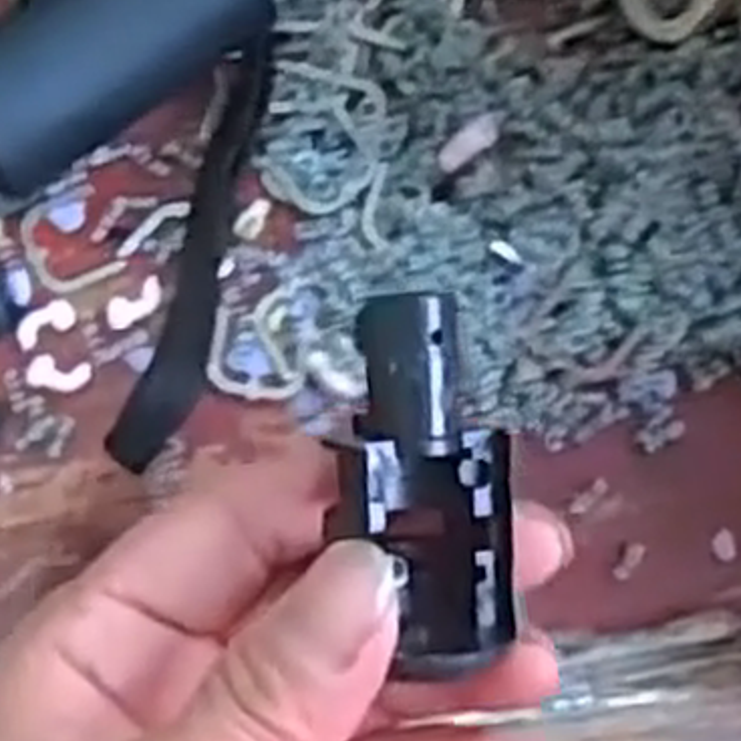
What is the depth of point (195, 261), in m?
0.29
